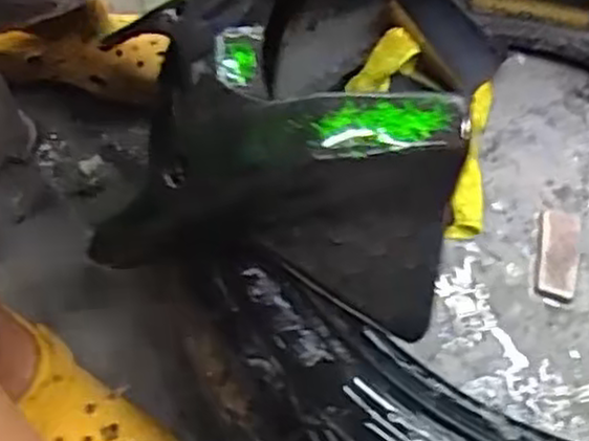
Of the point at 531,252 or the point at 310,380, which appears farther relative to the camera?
the point at 531,252

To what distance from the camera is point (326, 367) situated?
18.19 inches

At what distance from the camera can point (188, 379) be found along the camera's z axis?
64.3 centimetres

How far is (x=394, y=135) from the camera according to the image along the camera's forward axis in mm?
441

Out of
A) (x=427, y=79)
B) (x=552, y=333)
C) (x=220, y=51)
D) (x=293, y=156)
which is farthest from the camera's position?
(x=427, y=79)

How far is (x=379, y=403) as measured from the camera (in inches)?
17.89

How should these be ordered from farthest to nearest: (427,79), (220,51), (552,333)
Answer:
(427,79), (552,333), (220,51)

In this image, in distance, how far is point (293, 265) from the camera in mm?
476

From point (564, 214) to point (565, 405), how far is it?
0.204 meters

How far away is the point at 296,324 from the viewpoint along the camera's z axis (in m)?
0.470

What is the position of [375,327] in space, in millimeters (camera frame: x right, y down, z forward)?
(51, 66, 485)

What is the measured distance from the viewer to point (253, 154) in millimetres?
454

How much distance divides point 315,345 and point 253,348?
0.039 meters

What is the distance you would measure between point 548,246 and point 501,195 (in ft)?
0.231

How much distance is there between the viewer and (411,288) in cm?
47.6

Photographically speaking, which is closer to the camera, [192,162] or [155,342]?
[192,162]

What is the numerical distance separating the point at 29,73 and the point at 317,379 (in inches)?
20.90

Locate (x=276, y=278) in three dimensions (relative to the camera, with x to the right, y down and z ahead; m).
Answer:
(-0.011, 0.035, 0.476)

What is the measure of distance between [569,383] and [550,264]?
117 millimetres

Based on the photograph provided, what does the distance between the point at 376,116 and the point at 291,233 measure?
3.51 inches

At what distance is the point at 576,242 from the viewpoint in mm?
788

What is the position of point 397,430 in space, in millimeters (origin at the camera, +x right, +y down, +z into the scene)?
(59, 120, 449)
